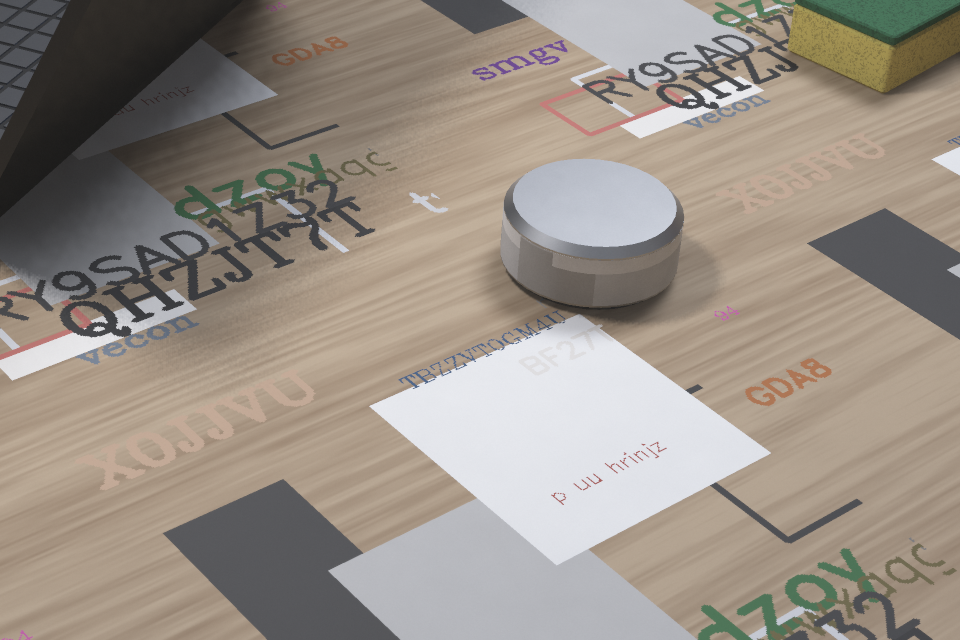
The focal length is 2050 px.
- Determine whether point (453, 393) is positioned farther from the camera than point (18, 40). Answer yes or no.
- No
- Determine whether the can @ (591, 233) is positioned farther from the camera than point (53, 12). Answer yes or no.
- No
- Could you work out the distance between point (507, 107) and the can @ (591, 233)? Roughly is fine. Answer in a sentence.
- The straight-line distance between point (507, 107) and the can @ (591, 233) is 18cm.
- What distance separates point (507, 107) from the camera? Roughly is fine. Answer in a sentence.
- In this image, the depth of point (507, 107) is roughly 110cm.
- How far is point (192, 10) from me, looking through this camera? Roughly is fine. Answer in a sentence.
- From where the picture was taken, point (192, 10) is about 107cm away.
